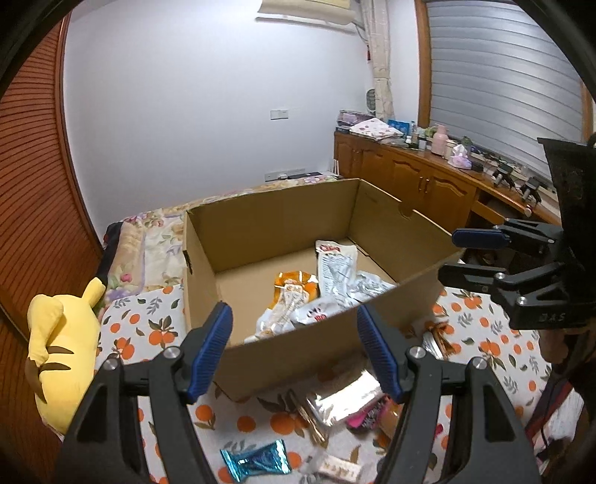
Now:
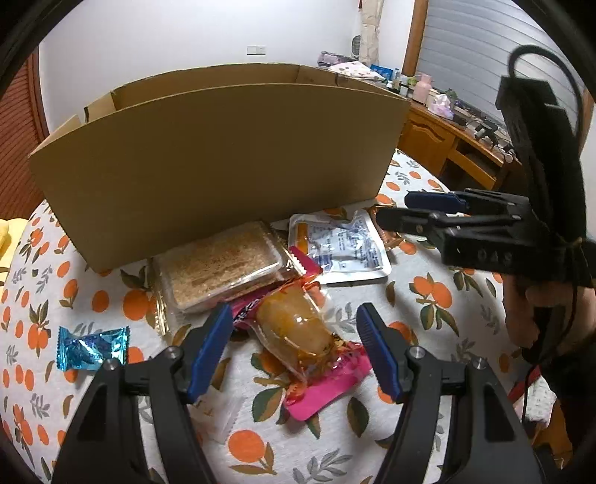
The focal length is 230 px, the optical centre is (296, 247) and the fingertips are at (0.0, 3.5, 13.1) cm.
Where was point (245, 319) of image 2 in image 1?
[373, 422]
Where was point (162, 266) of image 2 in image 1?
[301, 394]
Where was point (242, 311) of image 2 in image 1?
[366, 417]
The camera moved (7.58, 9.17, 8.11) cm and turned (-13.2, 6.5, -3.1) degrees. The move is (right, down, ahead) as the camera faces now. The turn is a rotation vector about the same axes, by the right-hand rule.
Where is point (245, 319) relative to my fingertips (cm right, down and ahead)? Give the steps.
In image 1: (373, 422)
Lens distortion: too large to triangulate
Estimated depth: about 13.0 cm
Right of the camera: about -3.0 cm
Down from the camera: about 4.3 cm
From the fingertips = (right, down, depth) - fingertips = (-3.0, 4.3, 13.0) - (0.0, 3.5, 13.1) = (-3.0, 0.8, -0.1) cm
Would closing now pinch that exact spot? maybe
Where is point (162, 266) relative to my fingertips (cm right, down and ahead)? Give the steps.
In image 1: (301, 394)
Lens distortion: too large to triangulate
Estimated depth: about 14.2 cm
Right of the camera: about -9.4 cm
Down from the camera: about 1.3 cm
From the fingertips = (right, down, depth) - fingertips = (-9.4, 1.3, 14.2) - (0.0, 3.5, 13.1) = (-9.4, -2.2, 1.1) cm
Would closing now pinch that exact spot? no
